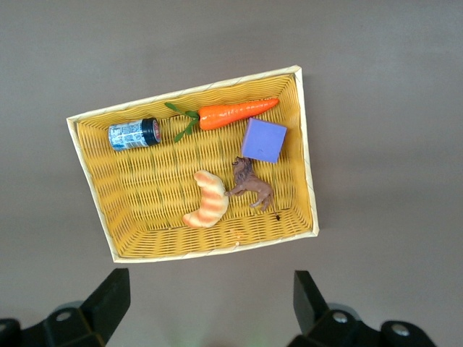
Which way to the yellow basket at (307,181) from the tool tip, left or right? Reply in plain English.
Right.
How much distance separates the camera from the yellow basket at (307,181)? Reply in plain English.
The depth is 45.0 centimeters.
